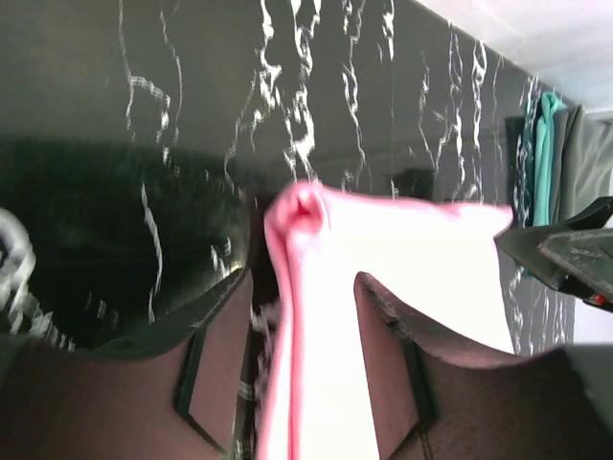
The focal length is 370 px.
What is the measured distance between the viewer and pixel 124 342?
7.6cm

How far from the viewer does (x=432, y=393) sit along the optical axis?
0.199ft

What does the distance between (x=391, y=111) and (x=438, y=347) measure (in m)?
0.192

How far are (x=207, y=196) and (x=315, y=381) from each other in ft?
0.330

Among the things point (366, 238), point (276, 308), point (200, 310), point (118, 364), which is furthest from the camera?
point (366, 238)

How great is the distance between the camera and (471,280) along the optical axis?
11.14 inches

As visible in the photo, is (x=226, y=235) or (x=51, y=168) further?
(x=226, y=235)

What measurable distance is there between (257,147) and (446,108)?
18.2cm

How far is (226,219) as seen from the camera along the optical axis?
6.32 inches

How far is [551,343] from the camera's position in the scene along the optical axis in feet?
1.695

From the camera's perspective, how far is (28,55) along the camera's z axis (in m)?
0.112

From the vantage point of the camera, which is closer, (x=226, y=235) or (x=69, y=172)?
(x=69, y=172)

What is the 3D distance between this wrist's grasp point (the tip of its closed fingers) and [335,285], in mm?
40

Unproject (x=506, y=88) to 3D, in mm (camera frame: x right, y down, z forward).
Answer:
(194, -142, 362)

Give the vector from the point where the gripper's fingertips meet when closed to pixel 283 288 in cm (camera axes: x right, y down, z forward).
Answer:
(-0.9, 0.5, 1.6)

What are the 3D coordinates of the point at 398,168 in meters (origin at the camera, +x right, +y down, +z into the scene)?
(0.060, -0.043, 0.245)

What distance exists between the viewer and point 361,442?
0.208m

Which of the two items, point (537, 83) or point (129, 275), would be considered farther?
point (537, 83)

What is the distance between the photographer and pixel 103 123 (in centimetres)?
12.7

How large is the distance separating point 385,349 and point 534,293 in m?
0.445

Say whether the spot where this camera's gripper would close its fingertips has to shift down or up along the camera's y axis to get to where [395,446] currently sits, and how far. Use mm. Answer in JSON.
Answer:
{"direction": "down", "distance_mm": 29}

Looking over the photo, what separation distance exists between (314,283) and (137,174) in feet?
0.284

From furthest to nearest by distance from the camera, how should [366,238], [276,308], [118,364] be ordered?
[366,238]
[276,308]
[118,364]

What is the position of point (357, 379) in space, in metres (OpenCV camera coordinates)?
(0.027, 0.079, 0.201)

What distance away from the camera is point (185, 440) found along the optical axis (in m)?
0.073

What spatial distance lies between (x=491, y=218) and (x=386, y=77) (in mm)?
130

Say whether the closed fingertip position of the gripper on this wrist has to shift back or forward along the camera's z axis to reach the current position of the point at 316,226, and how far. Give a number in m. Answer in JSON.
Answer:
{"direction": "forward", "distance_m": 0.019}
